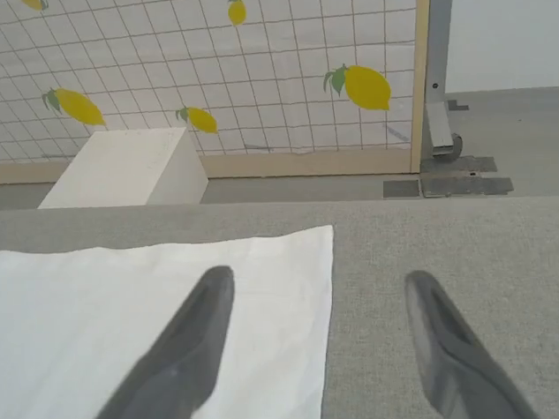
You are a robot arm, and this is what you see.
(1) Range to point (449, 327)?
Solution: 0.084 m
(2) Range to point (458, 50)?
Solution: 0.848 m
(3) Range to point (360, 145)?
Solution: 0.829 m
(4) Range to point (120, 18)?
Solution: 0.750 m
